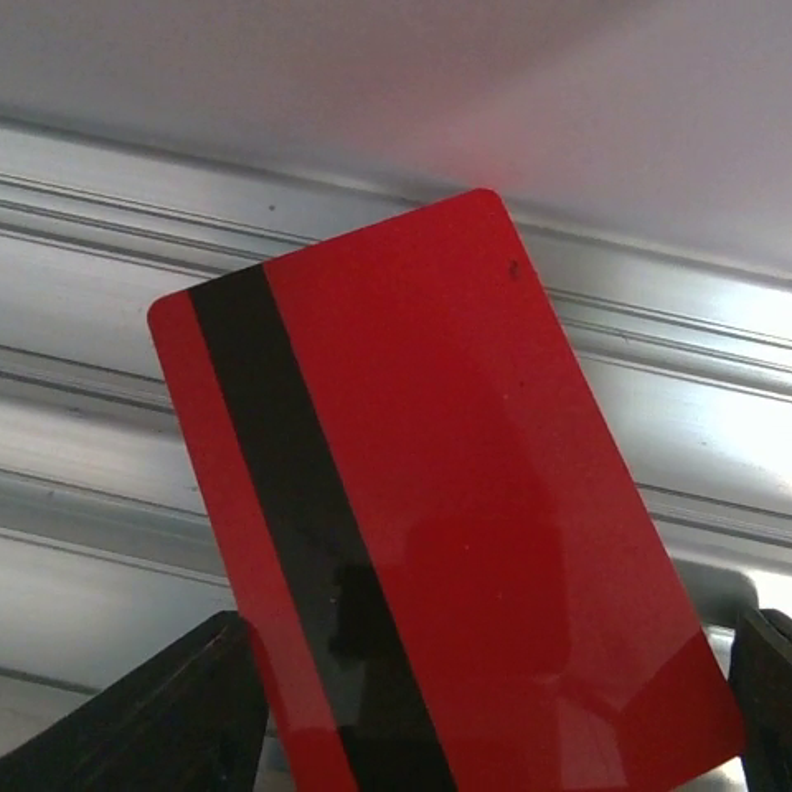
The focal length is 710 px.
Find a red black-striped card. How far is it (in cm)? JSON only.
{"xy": [485, 655], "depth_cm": 8.8}
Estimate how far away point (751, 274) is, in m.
0.12
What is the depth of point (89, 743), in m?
0.06
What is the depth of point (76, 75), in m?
0.12
